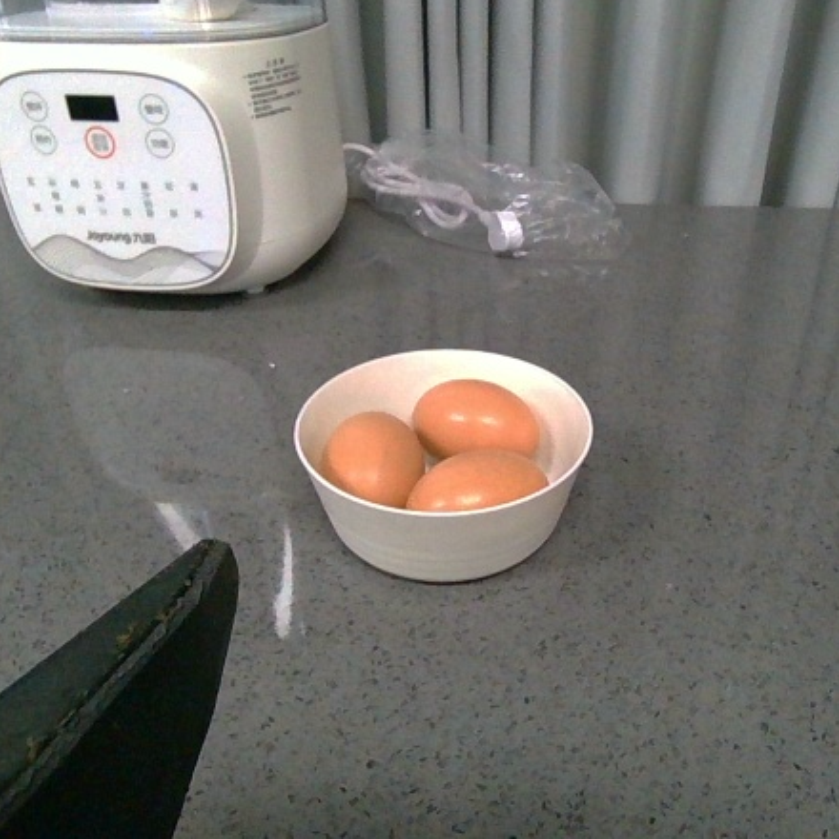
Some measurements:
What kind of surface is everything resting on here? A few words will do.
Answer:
A speckled grey countertop
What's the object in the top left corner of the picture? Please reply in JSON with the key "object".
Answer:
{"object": "white Joyoung kitchen appliance with a control panel"}
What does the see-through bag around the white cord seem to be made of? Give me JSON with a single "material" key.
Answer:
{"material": "clear plastic"}
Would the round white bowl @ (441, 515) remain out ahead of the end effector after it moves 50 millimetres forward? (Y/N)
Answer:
Y.
